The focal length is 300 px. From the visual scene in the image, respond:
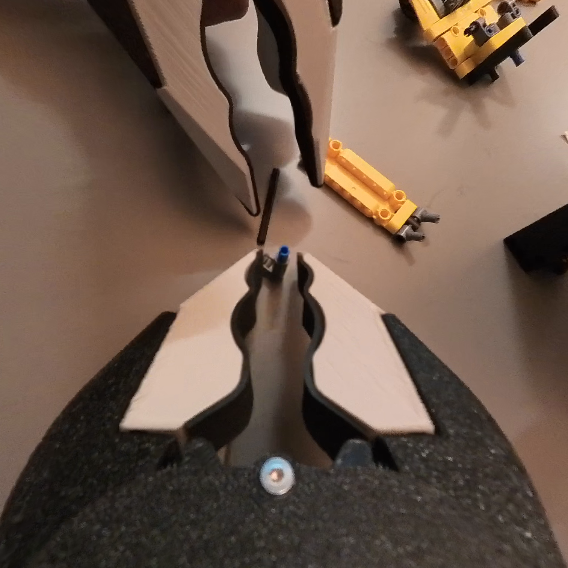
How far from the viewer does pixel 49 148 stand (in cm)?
16.6

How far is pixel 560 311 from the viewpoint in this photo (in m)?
0.178

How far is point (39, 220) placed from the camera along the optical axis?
15.5 cm

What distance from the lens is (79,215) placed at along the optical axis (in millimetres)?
158

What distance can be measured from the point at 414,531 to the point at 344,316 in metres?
0.056

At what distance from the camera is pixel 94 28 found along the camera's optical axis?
0.627 feet

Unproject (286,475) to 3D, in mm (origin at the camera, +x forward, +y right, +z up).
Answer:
(53, 0, -34)

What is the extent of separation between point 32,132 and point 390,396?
220mm

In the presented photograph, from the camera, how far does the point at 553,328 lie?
0.572ft

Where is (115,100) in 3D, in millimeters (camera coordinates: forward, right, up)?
(179, -100, 109)

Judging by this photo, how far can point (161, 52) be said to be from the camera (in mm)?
108

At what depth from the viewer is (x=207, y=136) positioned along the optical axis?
0.414 ft

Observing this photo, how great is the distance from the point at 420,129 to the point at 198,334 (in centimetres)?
20.2

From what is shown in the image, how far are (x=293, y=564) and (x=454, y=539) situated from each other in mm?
24

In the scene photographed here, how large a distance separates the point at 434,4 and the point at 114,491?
300 mm

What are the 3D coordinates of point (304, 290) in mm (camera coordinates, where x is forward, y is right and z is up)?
(124, 8, -3)

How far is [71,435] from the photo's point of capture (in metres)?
0.062
